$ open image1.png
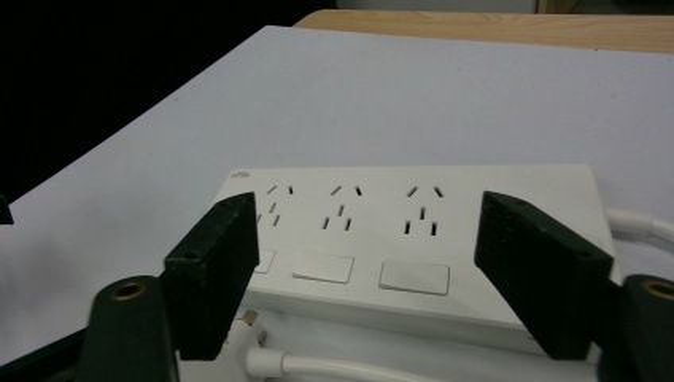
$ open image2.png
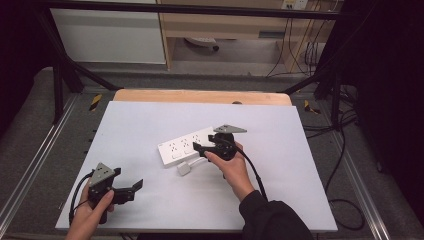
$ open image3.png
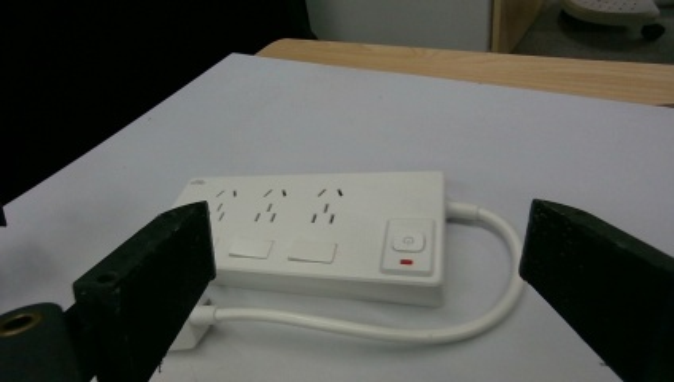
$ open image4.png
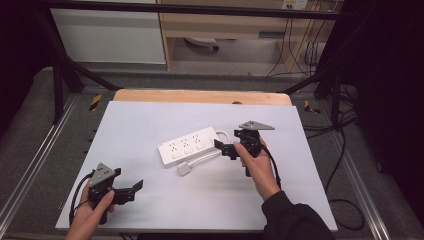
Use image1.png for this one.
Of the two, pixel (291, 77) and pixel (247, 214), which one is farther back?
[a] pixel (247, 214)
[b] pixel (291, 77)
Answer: b
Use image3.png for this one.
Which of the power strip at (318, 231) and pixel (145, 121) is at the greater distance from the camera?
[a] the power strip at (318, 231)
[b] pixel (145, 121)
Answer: b
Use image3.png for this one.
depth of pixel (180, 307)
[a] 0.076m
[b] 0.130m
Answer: a
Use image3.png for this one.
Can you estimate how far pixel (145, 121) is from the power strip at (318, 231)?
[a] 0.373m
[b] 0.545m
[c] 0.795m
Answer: a
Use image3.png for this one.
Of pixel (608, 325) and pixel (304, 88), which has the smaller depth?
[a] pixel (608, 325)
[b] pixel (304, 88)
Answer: a
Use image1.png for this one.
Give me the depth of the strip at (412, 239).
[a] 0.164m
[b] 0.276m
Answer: a
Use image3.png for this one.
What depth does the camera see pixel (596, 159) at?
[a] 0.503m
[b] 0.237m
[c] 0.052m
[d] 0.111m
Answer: b
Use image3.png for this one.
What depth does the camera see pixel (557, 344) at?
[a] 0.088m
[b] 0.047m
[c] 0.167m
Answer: c
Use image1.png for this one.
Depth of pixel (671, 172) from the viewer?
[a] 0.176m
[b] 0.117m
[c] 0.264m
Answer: a
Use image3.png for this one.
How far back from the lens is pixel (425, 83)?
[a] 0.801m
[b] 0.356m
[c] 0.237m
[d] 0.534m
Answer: b
